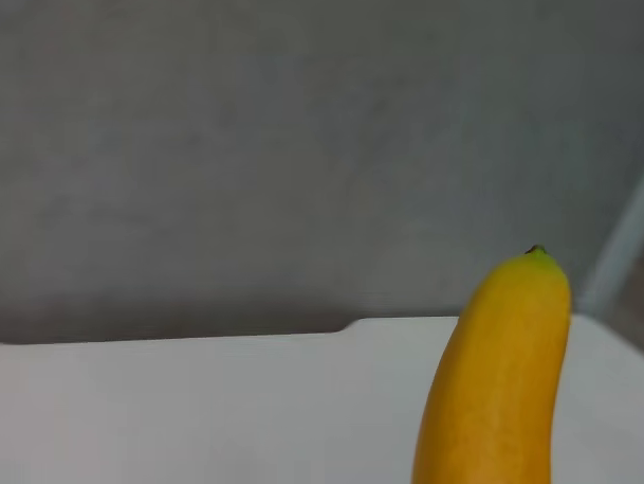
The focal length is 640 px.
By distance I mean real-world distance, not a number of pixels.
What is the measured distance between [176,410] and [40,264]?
0.470ft

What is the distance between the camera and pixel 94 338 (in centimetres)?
51.4

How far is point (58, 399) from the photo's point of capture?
1.401 feet

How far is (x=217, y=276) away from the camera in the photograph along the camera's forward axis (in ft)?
1.733

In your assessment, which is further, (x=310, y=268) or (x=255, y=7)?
(x=310, y=268)

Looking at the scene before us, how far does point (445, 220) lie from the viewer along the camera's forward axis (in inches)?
23.36

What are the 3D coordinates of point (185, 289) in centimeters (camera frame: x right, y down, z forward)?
(-11.1, 3.9, 52.4)

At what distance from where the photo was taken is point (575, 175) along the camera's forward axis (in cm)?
62.2

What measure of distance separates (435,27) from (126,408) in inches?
13.46

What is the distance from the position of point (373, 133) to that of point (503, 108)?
0.399 feet

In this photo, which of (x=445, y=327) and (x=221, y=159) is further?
(x=445, y=327)

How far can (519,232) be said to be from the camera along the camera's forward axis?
0.638 meters

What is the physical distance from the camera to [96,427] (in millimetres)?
418

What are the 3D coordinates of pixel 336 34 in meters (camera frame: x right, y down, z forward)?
(0.010, -0.140, 0.438)

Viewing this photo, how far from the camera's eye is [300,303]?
578 mm

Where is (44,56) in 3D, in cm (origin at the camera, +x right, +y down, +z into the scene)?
(-16.4, -11.0, 38.4)

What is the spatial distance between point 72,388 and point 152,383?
0.053m

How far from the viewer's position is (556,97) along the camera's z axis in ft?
1.841

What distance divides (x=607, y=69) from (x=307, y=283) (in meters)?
0.313

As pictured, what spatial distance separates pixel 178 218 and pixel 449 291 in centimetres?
29.2

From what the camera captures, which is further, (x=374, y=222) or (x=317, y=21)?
(x=374, y=222)
